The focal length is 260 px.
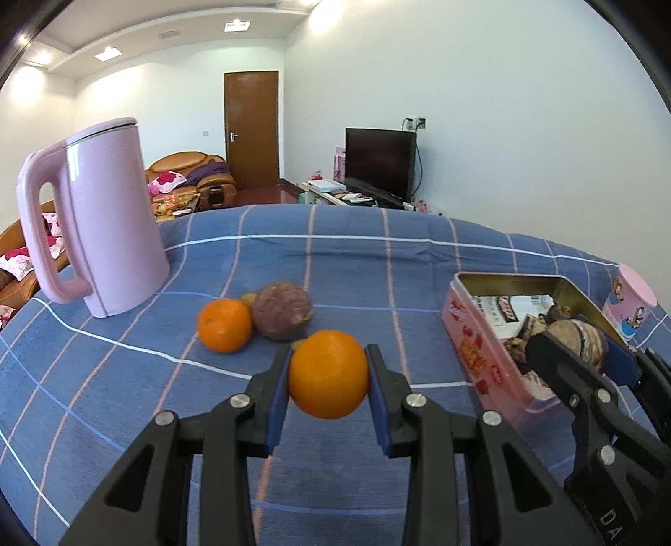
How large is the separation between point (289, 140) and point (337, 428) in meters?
4.17

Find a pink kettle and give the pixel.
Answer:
(108, 218)

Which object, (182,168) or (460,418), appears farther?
(182,168)

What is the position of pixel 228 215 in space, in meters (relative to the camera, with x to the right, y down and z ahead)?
(-0.135, -0.096, 0.319)

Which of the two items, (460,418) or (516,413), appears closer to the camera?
(460,418)

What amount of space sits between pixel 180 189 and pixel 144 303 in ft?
10.21

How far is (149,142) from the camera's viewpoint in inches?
108.78

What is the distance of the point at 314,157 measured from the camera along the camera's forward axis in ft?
9.32

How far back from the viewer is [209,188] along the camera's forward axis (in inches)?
107.33

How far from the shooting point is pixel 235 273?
0.29 meters

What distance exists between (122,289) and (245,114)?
4.26m

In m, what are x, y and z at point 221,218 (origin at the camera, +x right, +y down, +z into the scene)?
(-0.144, -0.093, 0.319)

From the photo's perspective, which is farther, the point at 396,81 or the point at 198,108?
the point at 198,108

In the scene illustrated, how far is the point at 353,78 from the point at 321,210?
228.2cm

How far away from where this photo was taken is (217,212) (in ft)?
1.07

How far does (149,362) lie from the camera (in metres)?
0.18

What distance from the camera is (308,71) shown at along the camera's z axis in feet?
7.90

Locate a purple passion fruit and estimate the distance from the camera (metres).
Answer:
(281, 310), 0.193 metres

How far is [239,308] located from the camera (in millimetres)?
198
